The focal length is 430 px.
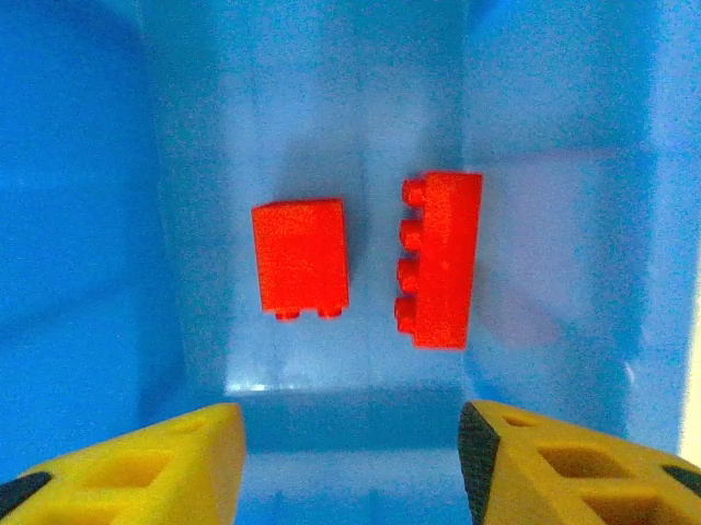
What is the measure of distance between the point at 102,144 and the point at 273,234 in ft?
0.210

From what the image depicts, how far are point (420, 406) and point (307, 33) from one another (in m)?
0.161

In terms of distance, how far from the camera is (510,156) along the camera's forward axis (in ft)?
0.440

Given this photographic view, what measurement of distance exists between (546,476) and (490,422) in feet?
0.057

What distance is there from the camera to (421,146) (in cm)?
16.7

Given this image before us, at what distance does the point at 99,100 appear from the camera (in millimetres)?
141

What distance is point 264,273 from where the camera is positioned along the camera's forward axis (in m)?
0.151

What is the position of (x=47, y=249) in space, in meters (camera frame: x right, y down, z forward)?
(-0.085, -0.004, 0.122)

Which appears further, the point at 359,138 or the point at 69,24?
the point at 359,138

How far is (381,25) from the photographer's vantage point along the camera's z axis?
0.518ft

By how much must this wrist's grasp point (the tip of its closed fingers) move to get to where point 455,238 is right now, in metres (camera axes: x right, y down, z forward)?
(0.034, -0.043, 0.046)

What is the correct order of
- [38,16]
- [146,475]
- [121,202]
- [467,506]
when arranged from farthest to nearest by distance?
[467,506] > [121,202] > [38,16] > [146,475]

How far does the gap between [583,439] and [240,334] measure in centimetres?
14.4

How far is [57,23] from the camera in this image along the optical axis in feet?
0.413

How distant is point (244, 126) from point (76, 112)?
0.057 meters

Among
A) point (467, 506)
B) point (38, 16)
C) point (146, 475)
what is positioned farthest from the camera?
point (467, 506)

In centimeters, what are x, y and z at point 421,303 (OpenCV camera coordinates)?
(2.5, 1.3, 14.5)

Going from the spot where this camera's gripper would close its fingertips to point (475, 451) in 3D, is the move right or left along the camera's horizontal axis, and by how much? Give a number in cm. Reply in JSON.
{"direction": "right", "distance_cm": 2.4}

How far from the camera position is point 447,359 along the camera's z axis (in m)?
0.187

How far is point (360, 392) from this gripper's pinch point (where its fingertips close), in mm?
102

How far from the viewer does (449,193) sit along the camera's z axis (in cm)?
13.6

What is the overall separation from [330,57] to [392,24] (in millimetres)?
26

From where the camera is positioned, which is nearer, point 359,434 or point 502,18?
point 502,18

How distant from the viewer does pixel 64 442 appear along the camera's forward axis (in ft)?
0.410

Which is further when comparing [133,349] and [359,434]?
[359,434]

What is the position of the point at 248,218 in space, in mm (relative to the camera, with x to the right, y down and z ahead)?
(-40, -19, 175)

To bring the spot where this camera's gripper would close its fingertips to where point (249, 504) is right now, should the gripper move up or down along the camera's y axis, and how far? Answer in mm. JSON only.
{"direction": "down", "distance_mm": 67}
